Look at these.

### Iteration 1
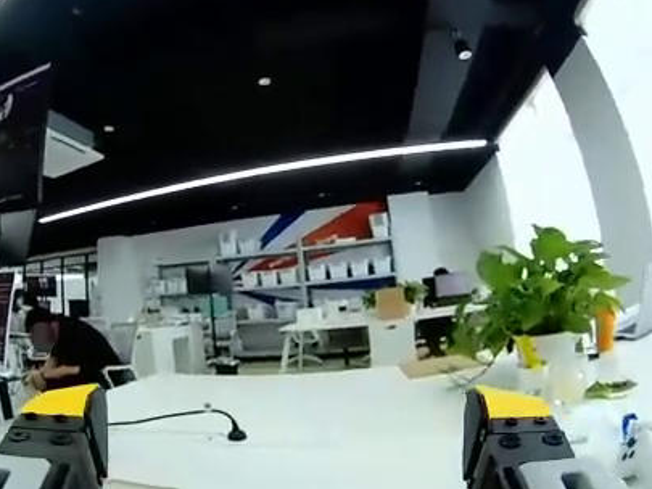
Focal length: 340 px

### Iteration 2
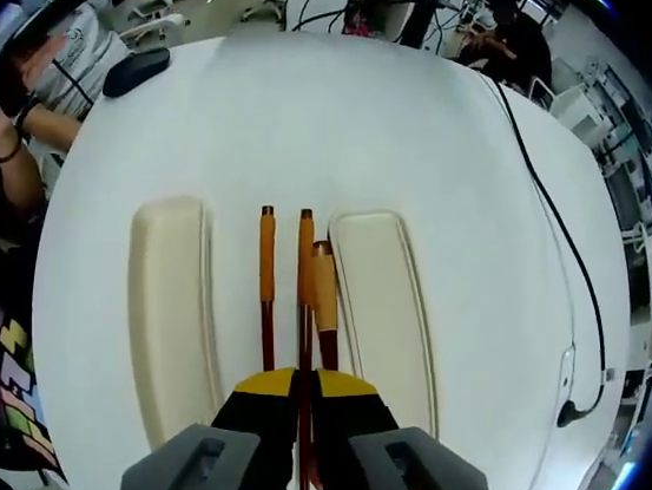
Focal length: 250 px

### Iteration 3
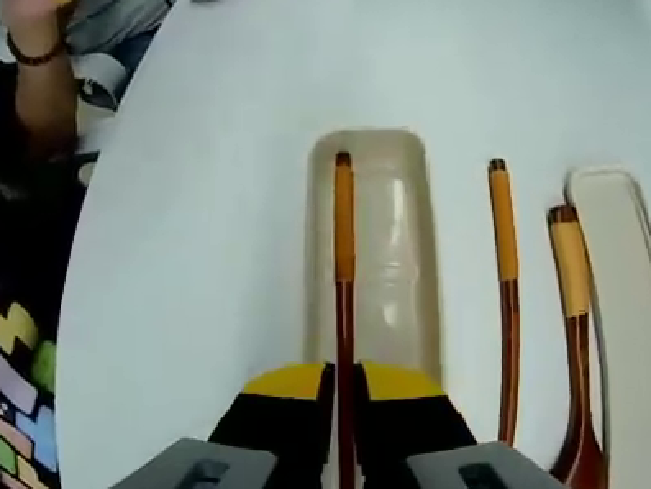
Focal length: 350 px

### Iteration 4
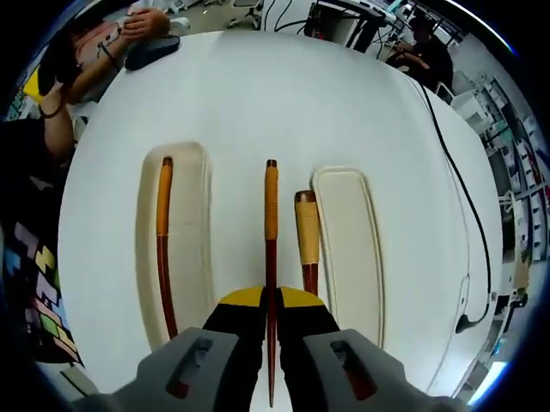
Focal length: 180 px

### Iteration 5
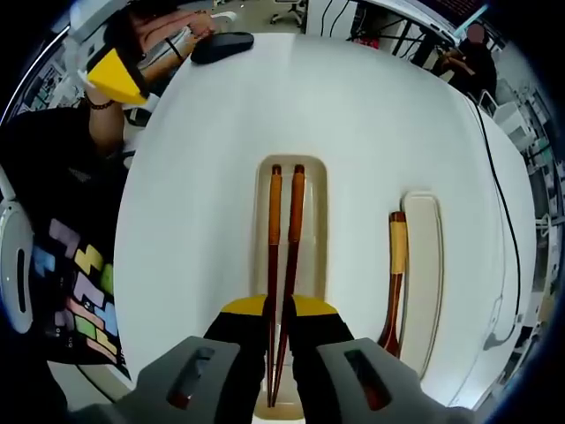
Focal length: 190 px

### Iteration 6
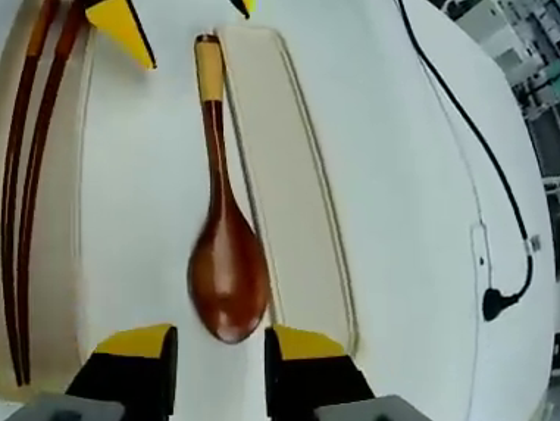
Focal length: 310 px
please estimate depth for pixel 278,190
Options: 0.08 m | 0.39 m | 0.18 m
0.18 m
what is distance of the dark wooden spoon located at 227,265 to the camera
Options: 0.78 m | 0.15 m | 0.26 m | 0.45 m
0.15 m
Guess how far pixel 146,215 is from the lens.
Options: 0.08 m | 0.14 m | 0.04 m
0.14 m
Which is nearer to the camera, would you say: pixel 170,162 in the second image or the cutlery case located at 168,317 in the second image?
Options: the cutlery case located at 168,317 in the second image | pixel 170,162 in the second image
the cutlery case located at 168,317 in the second image
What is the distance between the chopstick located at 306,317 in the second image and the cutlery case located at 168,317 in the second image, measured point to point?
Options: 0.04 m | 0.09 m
0.09 m
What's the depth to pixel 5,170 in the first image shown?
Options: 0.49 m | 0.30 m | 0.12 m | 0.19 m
0.49 m
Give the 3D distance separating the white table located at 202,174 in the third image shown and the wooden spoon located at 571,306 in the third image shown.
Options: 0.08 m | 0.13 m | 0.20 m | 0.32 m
0.20 m
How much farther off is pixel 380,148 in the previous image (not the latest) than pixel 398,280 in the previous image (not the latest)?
0.03 m
